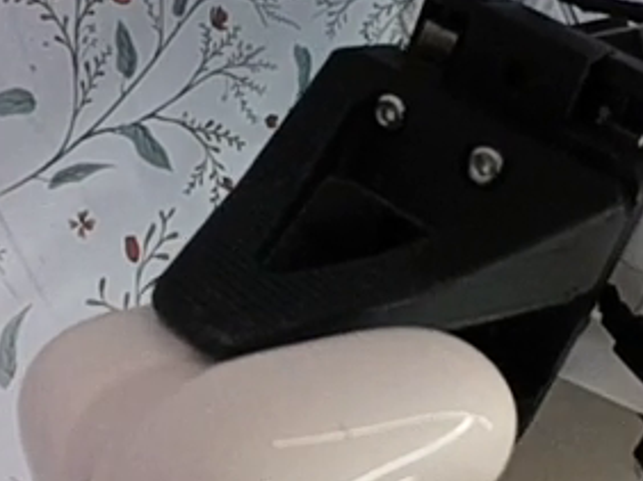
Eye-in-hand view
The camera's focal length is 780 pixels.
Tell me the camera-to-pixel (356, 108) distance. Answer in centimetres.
14.0 cm
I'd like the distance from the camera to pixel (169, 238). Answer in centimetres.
33.3 cm
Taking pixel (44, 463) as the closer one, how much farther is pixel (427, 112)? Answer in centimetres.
5.4 cm
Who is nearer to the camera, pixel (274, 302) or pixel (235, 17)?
pixel (274, 302)
